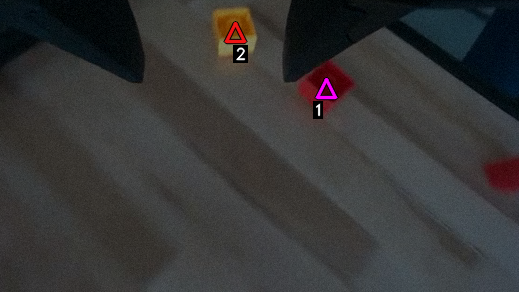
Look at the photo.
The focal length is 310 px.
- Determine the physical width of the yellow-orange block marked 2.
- 36 millimeters
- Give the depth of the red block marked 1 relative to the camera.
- 249 millimeters
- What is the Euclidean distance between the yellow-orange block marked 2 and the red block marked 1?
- 88 millimeters
